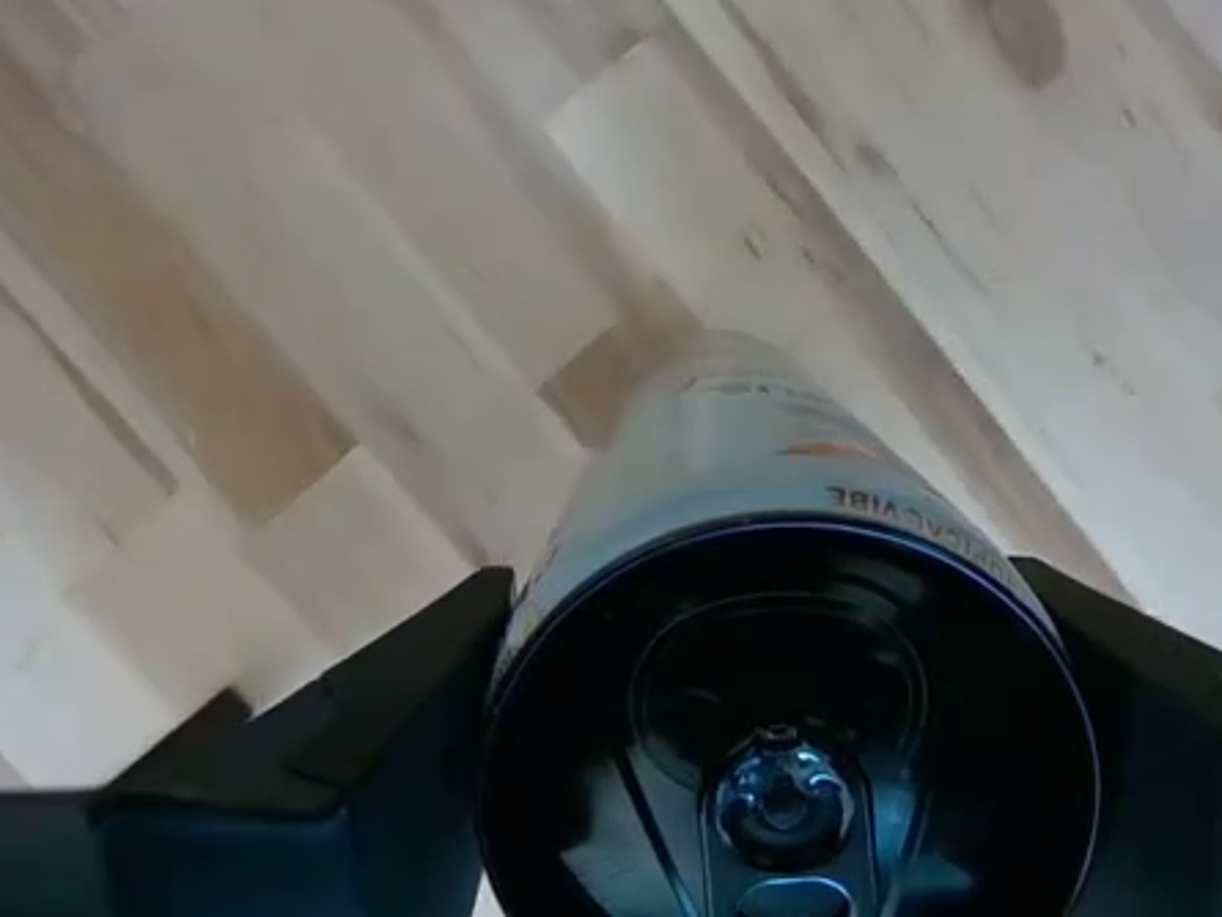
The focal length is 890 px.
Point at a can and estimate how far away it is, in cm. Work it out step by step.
Location: (794, 742)
Edges: (505, 638), (1054, 636)
Span in pixels = sqrt((1054 - 505)**2 + (638 - 636)**2) = 549 px
Actual span ~ 4.8 cm
Distance = focal length * actual span / span in pixels = 890 * 4.8 / 549 = 7.8 cm
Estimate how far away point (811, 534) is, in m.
0.077
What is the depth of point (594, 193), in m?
0.227
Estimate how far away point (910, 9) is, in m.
0.223
